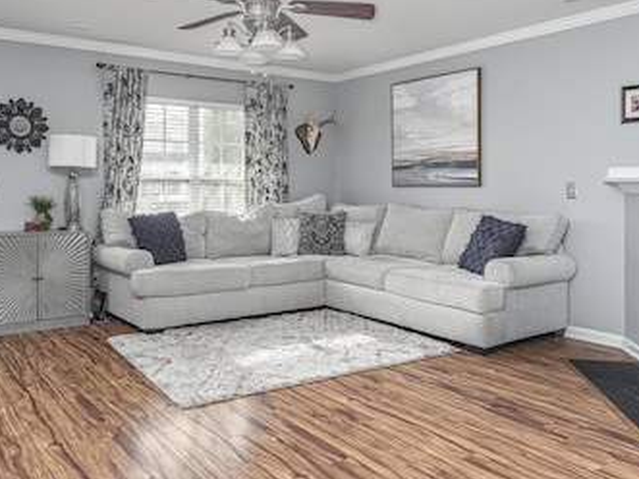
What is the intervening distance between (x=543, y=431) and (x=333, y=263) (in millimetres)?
2786

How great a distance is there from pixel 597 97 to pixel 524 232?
3.78 feet

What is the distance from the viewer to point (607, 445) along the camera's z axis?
3030 millimetres

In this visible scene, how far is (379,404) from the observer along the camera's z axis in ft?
11.4

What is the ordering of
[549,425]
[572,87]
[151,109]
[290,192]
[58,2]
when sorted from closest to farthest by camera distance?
1. [549,425]
2. [58,2]
3. [572,87]
4. [151,109]
5. [290,192]

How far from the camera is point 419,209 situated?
5897 mm

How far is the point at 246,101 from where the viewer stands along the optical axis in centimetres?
633

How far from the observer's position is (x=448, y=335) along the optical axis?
460cm

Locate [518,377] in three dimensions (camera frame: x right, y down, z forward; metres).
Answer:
(1.21, 0.83, 4.00)

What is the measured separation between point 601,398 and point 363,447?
1536mm

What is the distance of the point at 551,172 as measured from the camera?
510cm

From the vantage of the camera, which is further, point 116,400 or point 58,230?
point 58,230

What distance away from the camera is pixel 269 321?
17.2ft

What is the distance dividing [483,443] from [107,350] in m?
2.62

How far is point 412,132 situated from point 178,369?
137 inches

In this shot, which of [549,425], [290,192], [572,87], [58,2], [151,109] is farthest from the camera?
[290,192]

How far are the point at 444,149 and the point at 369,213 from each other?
0.96 m

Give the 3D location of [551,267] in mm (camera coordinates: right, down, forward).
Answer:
(1711, 190, 4788)

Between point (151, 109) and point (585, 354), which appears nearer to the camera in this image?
point (585, 354)

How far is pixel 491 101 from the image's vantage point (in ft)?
17.9

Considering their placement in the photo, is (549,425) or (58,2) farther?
(58,2)

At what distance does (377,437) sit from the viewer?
9.96 feet

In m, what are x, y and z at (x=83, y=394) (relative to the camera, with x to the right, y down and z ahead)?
(-1.33, 0.87, 3.44)
